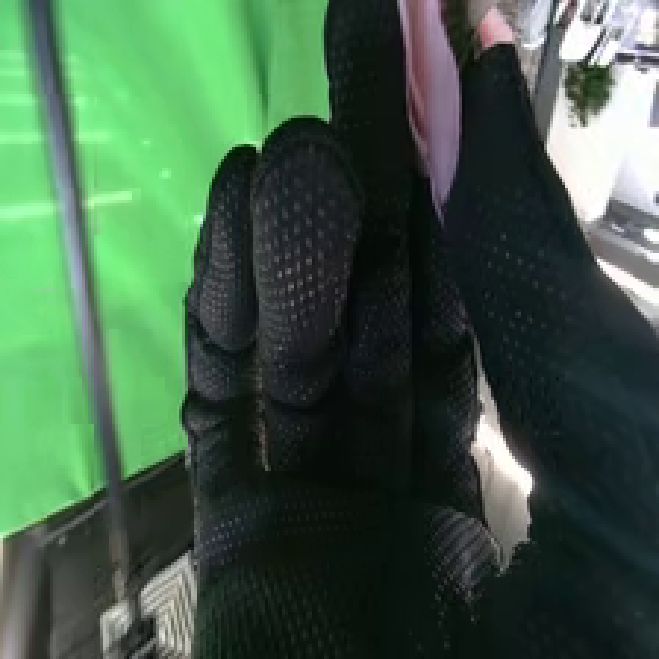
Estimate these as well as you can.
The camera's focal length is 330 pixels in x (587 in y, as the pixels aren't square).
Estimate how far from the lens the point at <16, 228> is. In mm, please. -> 856mm
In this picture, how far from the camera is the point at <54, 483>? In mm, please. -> 1046mm
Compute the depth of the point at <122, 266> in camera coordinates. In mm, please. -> 1033mm
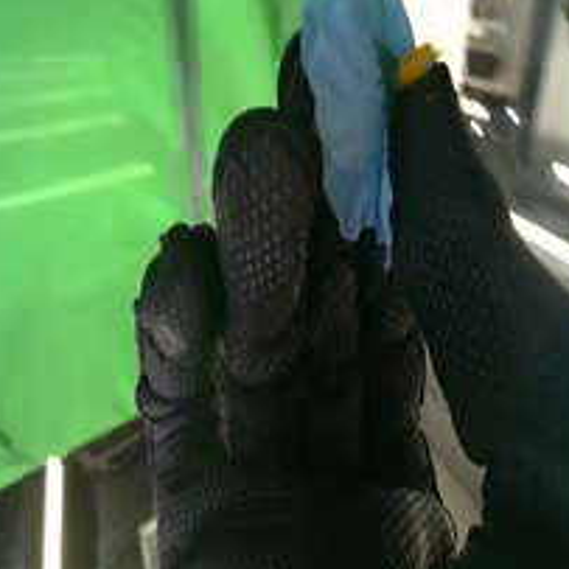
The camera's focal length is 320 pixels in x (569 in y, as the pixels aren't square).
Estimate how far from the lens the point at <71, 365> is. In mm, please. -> 1120mm
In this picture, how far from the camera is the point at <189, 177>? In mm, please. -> 1208mm
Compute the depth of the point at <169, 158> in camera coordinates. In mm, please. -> 1152mm
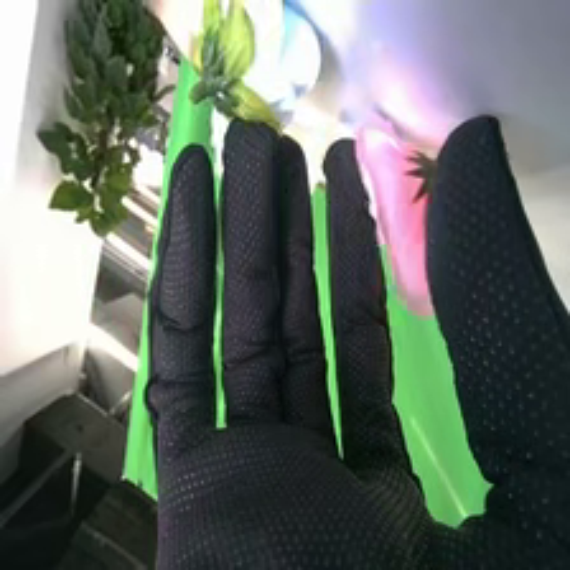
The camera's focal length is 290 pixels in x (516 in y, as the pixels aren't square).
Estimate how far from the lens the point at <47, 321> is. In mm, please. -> 2852mm
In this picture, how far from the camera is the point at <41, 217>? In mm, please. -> 2559mm
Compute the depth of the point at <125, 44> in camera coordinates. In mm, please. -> 2375mm
